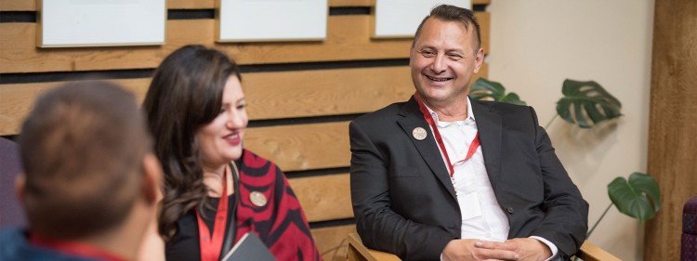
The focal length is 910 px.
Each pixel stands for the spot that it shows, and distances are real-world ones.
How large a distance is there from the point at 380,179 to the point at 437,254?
33 centimetres

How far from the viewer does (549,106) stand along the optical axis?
4605 millimetres

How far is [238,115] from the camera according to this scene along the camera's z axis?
7.84ft

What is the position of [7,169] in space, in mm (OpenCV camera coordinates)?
(-924, 106, 2477)

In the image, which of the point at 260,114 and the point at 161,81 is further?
the point at 260,114

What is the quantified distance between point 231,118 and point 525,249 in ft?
3.76

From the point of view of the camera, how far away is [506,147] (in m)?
3.24

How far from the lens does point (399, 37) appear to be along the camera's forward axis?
173 inches

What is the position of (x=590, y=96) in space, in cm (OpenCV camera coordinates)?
(116, -17, 439)

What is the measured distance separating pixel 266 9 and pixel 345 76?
0.52 meters

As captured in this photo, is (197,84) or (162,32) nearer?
(197,84)

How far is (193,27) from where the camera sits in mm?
3898

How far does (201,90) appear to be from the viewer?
91.4 inches

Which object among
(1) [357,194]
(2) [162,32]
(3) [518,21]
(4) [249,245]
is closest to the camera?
(4) [249,245]

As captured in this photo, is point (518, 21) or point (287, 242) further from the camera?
point (518, 21)

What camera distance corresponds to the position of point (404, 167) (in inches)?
122

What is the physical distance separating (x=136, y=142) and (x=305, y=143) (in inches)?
127

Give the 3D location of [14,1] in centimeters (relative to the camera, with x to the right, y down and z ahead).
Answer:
(-129, -50, 353)

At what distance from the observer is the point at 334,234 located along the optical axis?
437cm

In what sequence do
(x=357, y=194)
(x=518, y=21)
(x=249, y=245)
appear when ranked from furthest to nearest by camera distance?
(x=518, y=21) → (x=357, y=194) → (x=249, y=245)

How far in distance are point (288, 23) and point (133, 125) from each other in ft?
10.1

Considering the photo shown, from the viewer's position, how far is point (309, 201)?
427cm

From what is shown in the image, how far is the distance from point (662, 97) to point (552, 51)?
1.96 feet
